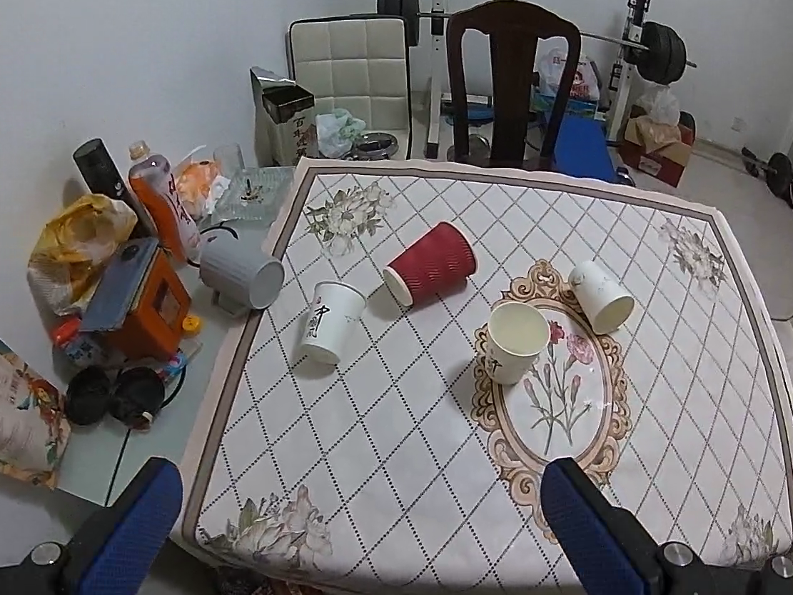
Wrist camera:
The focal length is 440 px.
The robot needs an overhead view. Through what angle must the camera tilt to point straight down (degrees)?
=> 39°.
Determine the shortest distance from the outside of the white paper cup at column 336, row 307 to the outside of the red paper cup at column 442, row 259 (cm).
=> 4.5 cm.
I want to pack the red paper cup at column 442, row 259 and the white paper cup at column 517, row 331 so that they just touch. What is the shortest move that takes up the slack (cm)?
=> 9.2 cm.
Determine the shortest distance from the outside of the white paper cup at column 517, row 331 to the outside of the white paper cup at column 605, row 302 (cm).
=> 9.7 cm.
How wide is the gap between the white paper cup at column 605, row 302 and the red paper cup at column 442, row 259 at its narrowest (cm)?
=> 13.8 cm.
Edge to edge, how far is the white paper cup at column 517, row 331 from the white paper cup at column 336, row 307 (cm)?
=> 15.5 cm.
